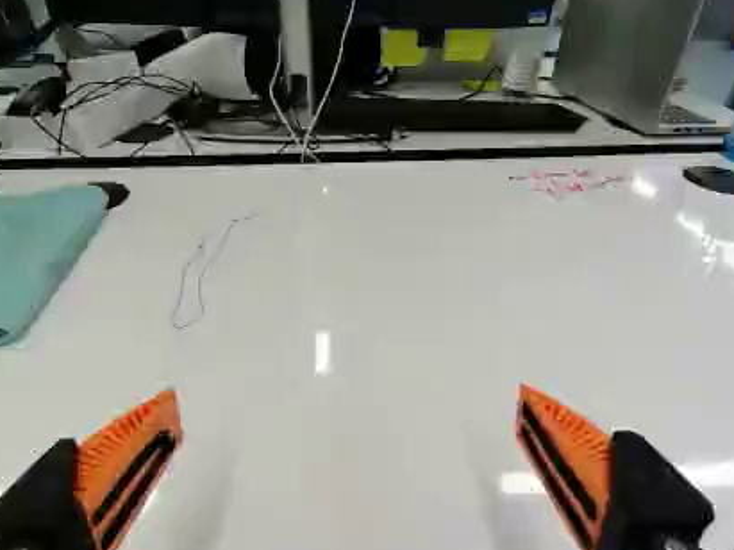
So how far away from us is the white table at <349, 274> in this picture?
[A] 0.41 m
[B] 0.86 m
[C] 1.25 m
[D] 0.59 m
A
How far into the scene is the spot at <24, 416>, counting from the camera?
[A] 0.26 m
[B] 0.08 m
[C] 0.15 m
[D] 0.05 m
A
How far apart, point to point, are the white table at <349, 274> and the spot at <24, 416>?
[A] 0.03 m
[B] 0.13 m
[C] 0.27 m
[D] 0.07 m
C
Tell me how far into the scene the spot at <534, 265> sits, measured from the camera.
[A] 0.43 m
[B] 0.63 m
A
